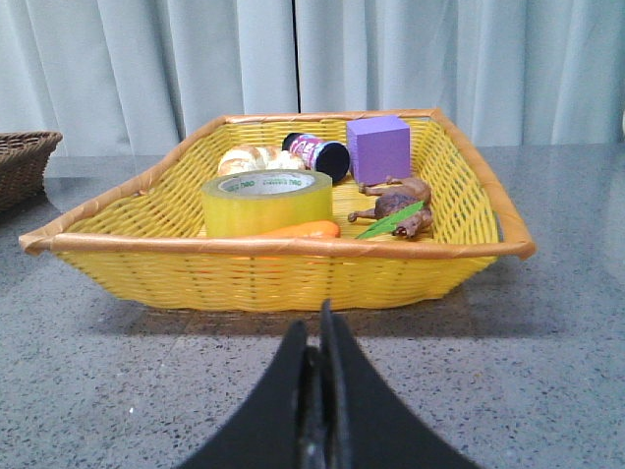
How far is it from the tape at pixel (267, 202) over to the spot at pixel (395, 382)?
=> Roughly 16.3 centimeters in a straight line.
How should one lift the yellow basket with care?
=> Hold it firmly by opposite sides of the rim and keep it level so that nothing spills.
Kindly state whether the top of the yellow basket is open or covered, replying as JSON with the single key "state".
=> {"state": "open"}
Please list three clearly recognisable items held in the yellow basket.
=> Tape roll, dark can, purple block
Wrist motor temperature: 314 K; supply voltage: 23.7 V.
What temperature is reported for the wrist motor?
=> 314 K
